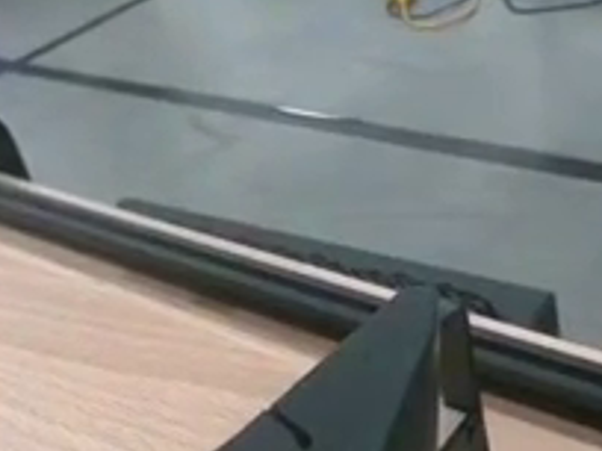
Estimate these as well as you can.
Query: At what distance from the camera does pixel (x=287, y=42) appear?
(a) 3.1 m
(b) 1.6 m
Result: (a) 3.1 m
Query: Work out how far pixel (x=213, y=1) is from the camera's viewpoint.
(a) 1.5 m
(b) 3.5 m
(c) 5.4 m
(d) 2.3 m
Result: (b) 3.5 m
Query: For pixel (x=90, y=222) and pixel (x=467, y=240), which is farther from the camera?
(a) pixel (x=90, y=222)
(b) pixel (x=467, y=240)
Result: (b) pixel (x=467, y=240)
Query: Pixel (x=562, y=387) or pixel (x=455, y=160), farther from camera?
(a) pixel (x=455, y=160)
(b) pixel (x=562, y=387)
Result: (a) pixel (x=455, y=160)
Query: What's the camera's distance to pixel (x=414, y=151)?
(a) 0.7 m
(b) 1.0 m
(c) 1.5 m
(d) 2.3 m
Result: (d) 2.3 m
